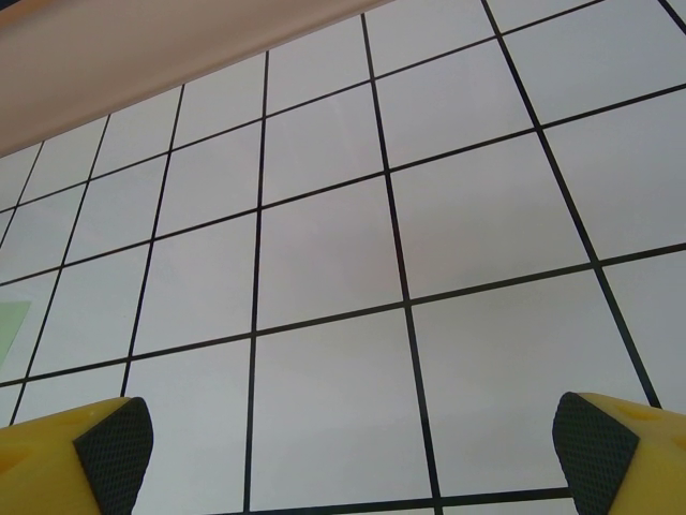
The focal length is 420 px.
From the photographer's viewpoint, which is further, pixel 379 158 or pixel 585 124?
pixel 379 158

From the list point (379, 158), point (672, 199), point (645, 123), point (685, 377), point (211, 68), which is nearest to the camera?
point (685, 377)

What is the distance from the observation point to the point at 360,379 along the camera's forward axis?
232mm

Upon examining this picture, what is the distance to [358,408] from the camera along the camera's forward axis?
225 millimetres

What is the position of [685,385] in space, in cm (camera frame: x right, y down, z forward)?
(14.8, 5.3, 18.1)

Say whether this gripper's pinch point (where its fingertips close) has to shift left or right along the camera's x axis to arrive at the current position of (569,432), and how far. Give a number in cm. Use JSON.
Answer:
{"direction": "right", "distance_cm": 4.5}

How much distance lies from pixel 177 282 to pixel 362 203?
0.149 m

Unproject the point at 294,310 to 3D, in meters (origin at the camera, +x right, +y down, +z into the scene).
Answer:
(-0.030, 0.031, 0.267)

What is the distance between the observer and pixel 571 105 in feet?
0.875

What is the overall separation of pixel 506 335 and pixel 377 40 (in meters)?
0.281

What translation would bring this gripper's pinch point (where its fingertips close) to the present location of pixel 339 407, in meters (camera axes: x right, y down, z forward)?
(-0.004, 0.044, 0.135)

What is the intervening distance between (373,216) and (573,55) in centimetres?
17.6

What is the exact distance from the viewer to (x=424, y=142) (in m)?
0.294

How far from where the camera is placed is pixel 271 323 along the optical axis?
0.881 ft

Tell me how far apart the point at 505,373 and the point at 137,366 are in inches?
9.33

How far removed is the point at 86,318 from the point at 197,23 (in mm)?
310

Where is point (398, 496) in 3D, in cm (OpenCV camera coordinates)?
(2.6, 11.1, 19.9)

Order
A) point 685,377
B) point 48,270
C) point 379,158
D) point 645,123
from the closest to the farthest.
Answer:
point 685,377 → point 645,123 → point 379,158 → point 48,270

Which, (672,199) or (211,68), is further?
(211,68)

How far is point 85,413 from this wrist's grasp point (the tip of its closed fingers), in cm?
5.4

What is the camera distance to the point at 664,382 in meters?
0.184

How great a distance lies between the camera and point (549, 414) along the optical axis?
0.633 ft

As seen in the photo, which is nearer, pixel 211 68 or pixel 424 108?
pixel 424 108

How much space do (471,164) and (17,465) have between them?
0.864ft

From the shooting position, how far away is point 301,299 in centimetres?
26.9

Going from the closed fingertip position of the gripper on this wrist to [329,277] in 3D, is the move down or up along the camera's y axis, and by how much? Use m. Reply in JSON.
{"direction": "up", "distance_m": 0.025}

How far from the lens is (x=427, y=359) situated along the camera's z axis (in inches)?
8.81
